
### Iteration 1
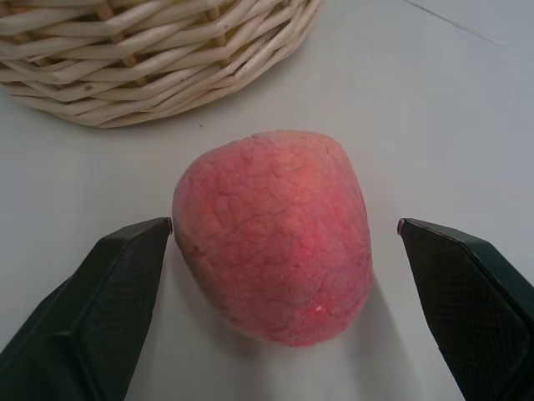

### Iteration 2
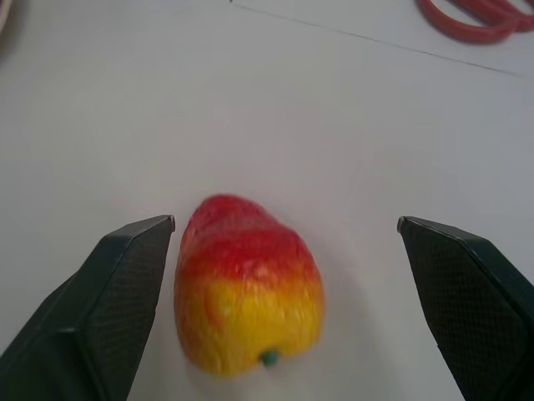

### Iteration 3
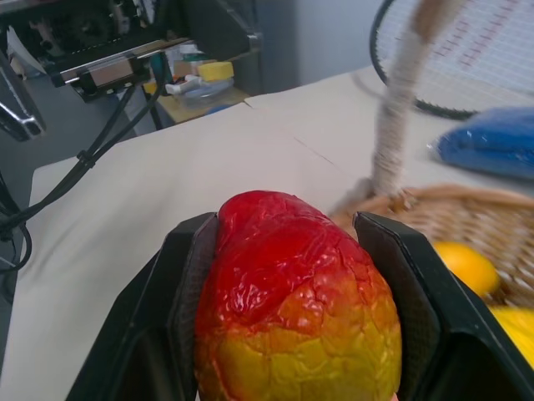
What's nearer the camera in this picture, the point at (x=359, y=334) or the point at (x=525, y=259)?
the point at (x=359, y=334)
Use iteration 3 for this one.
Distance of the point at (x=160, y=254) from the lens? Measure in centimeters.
about 7.3 cm
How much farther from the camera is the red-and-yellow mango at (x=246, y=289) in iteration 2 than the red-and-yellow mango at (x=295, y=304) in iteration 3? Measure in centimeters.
2.9 cm
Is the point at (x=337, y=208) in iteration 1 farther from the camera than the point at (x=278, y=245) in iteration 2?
no
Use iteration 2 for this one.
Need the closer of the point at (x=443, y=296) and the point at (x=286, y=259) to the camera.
the point at (x=443, y=296)
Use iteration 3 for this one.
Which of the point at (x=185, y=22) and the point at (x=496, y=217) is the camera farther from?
the point at (x=496, y=217)
